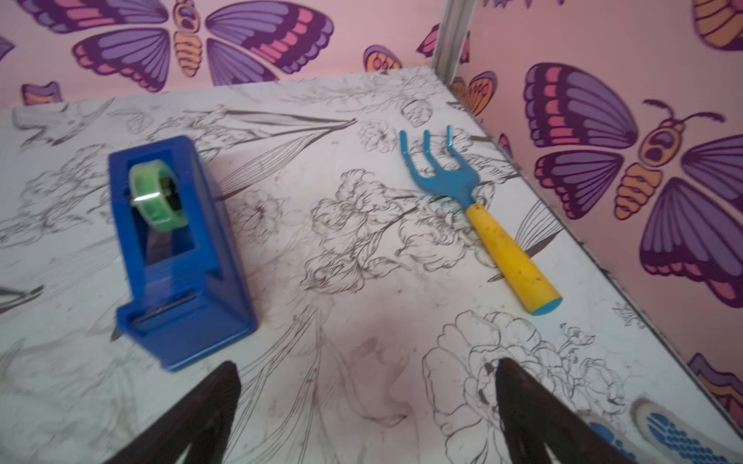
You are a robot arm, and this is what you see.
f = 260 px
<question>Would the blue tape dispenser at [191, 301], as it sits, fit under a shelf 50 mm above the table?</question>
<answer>no</answer>
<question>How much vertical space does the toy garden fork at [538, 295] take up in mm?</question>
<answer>around 24 mm</answer>
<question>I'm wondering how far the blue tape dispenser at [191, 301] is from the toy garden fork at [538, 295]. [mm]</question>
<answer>around 231 mm</answer>
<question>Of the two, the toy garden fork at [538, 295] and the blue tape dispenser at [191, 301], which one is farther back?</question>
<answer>the toy garden fork</answer>
